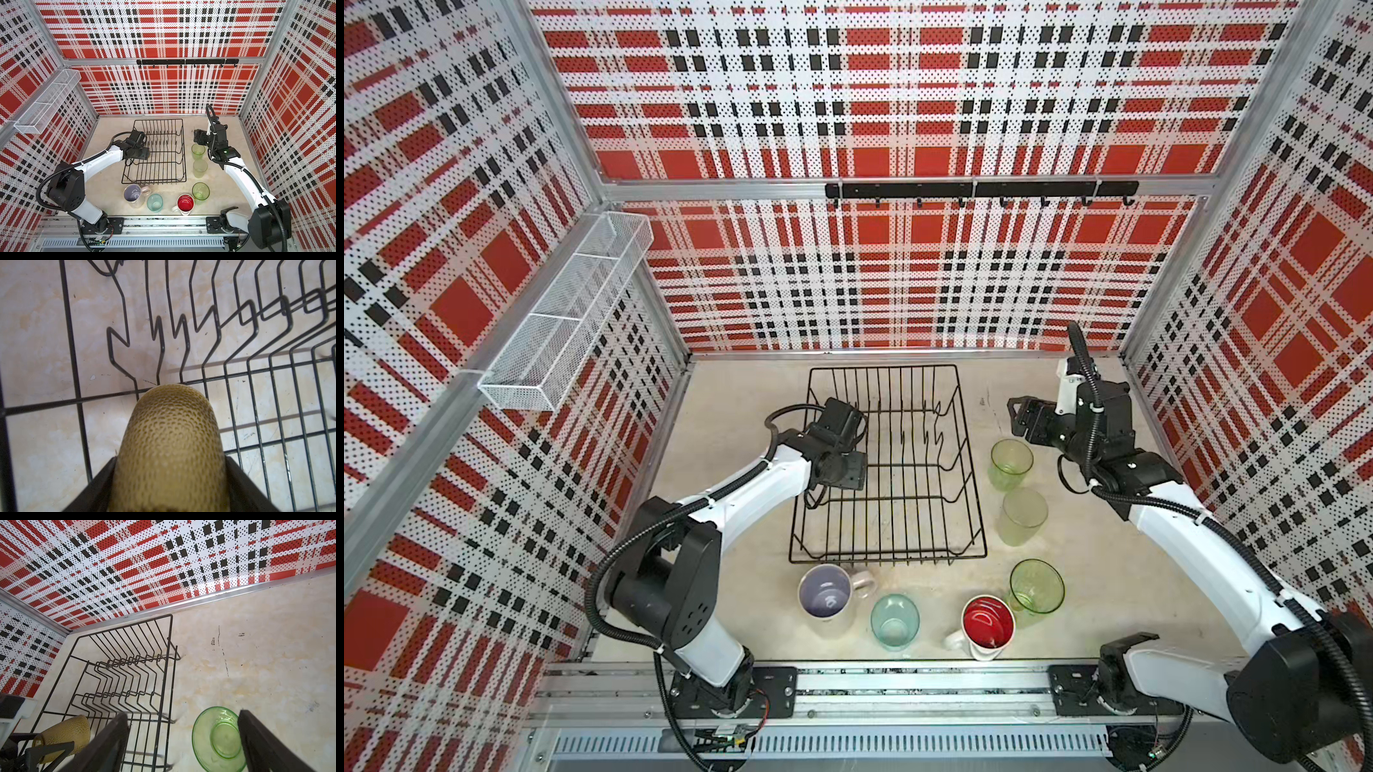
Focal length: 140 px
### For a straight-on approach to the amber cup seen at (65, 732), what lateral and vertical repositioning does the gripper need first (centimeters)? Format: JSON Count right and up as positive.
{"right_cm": -24.3, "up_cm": -20.2}

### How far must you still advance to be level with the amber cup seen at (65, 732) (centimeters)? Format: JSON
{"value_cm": 12.5}

